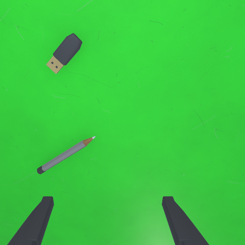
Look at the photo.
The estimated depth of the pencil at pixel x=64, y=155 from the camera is 0.206m.
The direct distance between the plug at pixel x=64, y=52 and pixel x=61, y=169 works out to 0.136m.
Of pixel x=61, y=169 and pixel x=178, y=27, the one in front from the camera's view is pixel x=178, y=27.
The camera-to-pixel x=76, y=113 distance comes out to 0.195m.
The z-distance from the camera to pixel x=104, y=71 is 0.178m.
